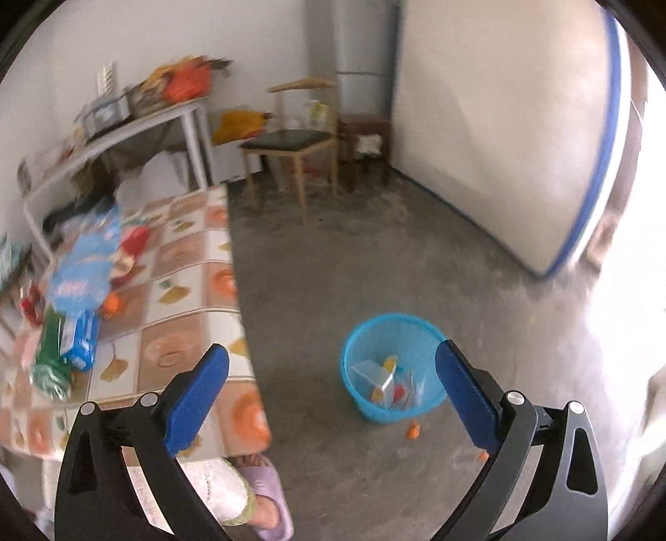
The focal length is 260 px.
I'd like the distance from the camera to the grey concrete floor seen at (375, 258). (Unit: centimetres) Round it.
108
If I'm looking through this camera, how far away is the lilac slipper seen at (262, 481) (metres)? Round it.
0.44
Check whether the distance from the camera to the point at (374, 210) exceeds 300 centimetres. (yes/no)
No
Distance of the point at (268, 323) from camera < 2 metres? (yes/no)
Yes
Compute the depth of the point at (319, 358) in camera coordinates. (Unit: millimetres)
755
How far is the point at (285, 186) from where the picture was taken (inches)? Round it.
63
